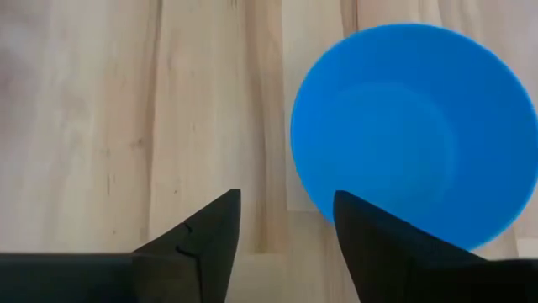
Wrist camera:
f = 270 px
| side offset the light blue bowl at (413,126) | Right by 86mm. |
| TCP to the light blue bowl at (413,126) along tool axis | 80mm. |
